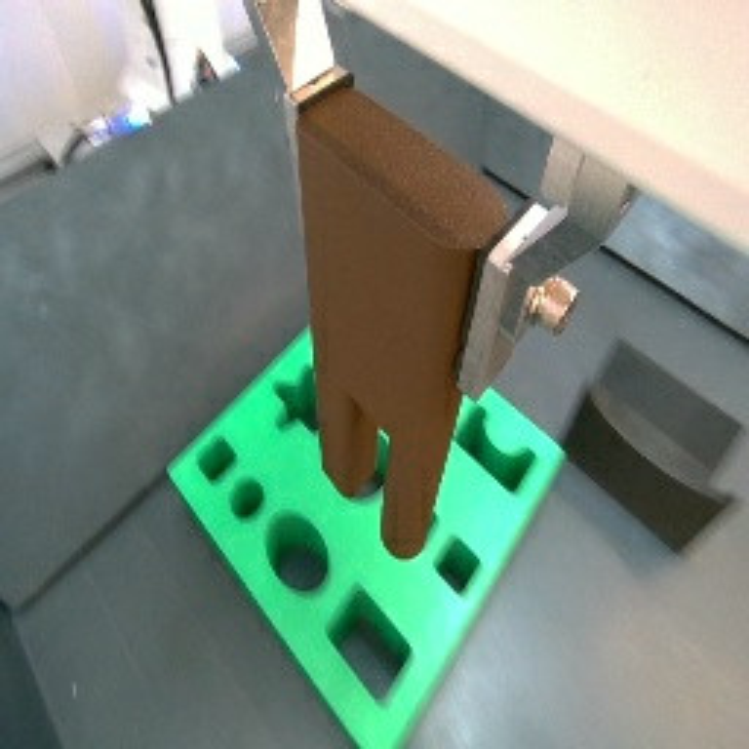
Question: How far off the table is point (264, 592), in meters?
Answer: approx. 0.05 m

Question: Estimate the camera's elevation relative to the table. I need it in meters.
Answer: approx. 0.37 m

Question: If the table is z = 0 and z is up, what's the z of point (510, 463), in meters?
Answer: approx. 0.04 m

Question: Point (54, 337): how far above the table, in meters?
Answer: approx. 0.10 m

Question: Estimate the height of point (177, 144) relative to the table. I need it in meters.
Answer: approx. 0.15 m

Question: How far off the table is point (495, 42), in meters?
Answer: approx. 0.34 m

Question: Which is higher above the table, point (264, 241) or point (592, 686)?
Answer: point (264, 241)

